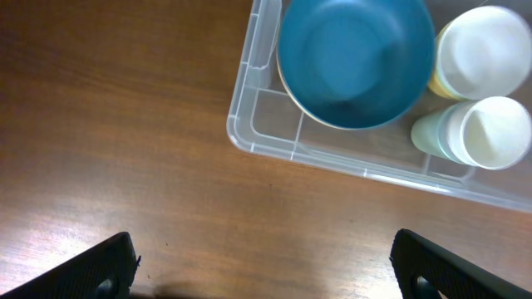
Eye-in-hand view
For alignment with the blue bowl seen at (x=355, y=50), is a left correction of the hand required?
Nope.
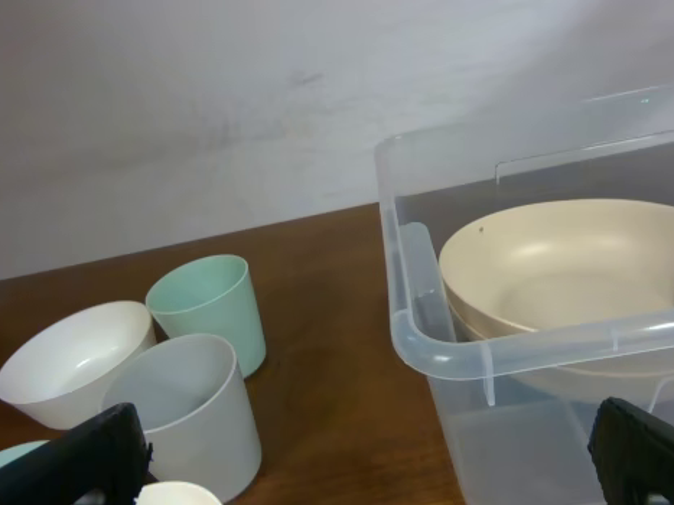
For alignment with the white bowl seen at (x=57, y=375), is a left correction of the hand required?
Yep.
